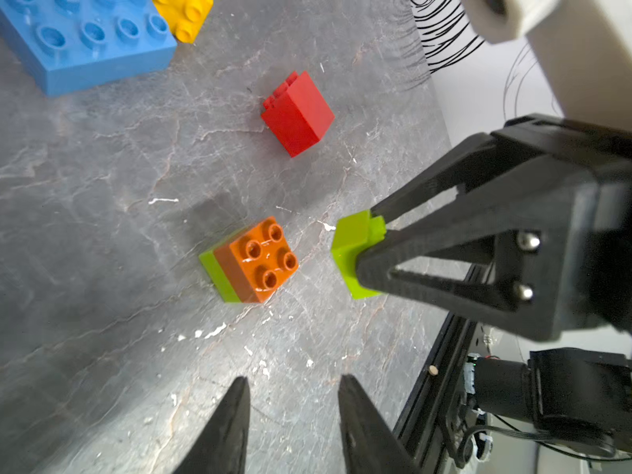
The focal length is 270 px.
How far does the point at <429, 358> lie from the point of view of this shot, in mm? No need to be exact. Number only. 336
How far does the point at <0, 396> lie from the point of view of this shot, in mm? No need to be exact. Number only. 86
How far does the lime brick at <350, 250> lie from the point of view of this shot, in mm? No need to be exact. Number only. 132
How far does the point at <200, 172> lie from the point of view of this shot, in mm? No need to be exact. Number only. 155
How far does the red brick at <299, 115> lie from the point of view of this shot, in mm? No need to be exact. Number only. 185
